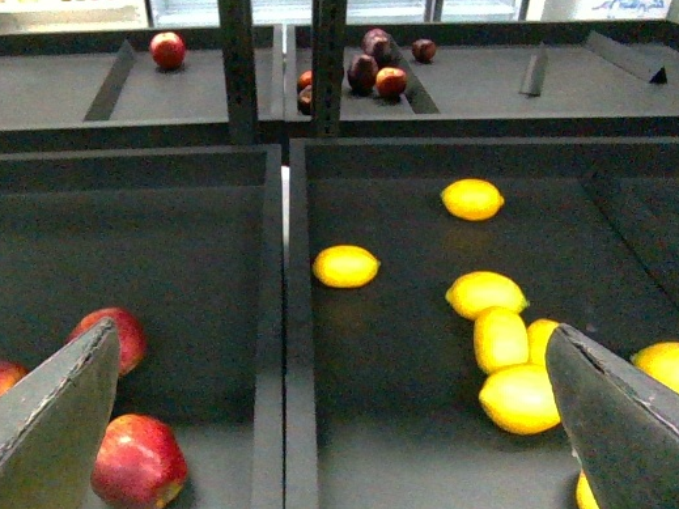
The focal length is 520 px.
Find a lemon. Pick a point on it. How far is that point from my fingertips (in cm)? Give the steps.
Where the fingertips would meet: at (330, 340), depth ≈ 10.0 cm
Lemon: at (343, 266), depth ≈ 67.8 cm
Ahead = object depth - fingertip depth = 67.8 - 10.0 = 57.8 cm
Right of the fingertips ≈ 6.2 cm
Down from the fingertips ≈ 3.3 cm
Distance = √(ahead² + right² + down²) = √(57.8² + 6.2² + 3.3²) = 58.2 cm
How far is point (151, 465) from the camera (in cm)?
43.2
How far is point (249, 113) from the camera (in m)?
0.928
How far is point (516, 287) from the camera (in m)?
0.629
